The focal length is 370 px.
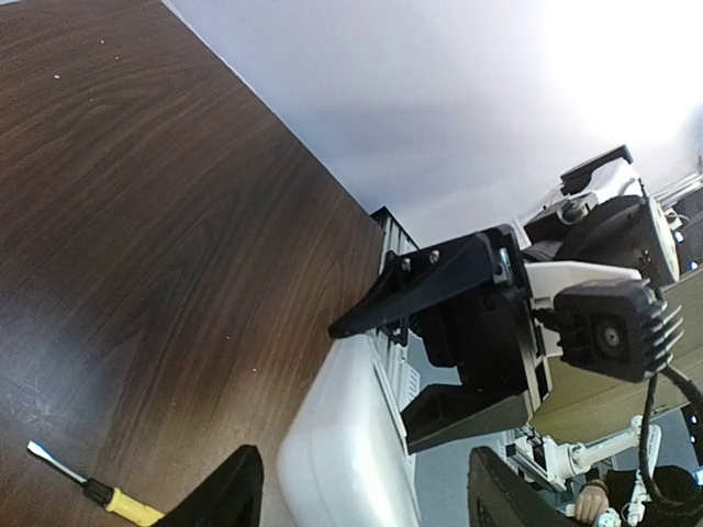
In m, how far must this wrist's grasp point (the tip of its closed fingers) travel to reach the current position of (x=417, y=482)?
0.451

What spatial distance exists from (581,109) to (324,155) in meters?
0.517

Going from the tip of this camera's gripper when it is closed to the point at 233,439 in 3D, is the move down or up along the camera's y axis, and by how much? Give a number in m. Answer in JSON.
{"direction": "down", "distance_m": 0.095}

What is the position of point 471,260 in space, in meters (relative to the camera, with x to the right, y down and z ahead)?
(0.050, -0.006, 0.161)

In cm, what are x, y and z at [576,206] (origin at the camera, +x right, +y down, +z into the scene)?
(17.5, -5.5, 26.4)

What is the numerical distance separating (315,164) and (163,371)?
477mm

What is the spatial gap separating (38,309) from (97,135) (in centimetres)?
20.1

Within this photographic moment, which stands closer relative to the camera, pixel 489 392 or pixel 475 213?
pixel 489 392

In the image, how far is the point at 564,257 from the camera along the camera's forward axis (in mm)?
212

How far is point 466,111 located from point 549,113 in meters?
0.165

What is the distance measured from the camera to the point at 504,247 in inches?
6.91

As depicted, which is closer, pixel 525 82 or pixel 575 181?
pixel 575 181

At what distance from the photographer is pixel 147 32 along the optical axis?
1.384 ft

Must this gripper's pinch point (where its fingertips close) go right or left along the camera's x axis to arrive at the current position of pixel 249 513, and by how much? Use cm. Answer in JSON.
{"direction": "left", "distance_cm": 3.1}

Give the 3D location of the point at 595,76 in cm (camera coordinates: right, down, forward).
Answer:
(43.6, -36.9, 52.5)

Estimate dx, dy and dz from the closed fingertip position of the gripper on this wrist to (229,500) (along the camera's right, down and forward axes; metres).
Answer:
(-0.031, -0.002, -0.023)

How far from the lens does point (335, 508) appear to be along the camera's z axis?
0.050 meters

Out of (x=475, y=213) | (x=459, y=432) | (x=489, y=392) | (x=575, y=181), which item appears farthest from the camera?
(x=475, y=213)

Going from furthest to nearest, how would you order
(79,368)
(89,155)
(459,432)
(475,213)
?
(475,213) > (89,155) > (79,368) > (459,432)

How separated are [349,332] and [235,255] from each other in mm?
292

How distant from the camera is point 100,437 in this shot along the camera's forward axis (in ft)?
0.679

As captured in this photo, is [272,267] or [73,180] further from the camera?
[272,267]

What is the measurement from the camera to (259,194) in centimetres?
48.3

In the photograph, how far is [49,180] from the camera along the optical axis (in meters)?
0.245

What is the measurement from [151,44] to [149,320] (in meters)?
0.427

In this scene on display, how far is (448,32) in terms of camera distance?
52.9 cm

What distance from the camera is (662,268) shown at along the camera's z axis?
0.161 meters
